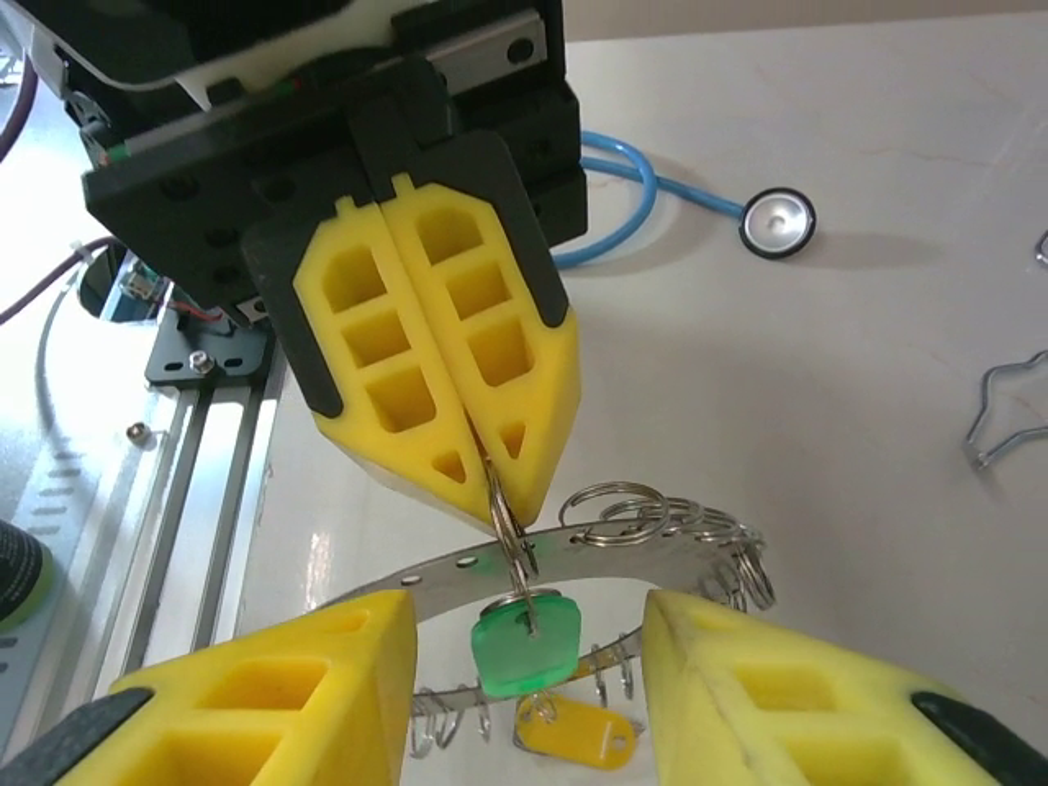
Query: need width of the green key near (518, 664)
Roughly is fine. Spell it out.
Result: Twenty millimetres.
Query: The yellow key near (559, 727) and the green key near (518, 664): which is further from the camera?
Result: The yellow key.
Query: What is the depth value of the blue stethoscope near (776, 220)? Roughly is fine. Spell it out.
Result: Four hundred four millimetres.
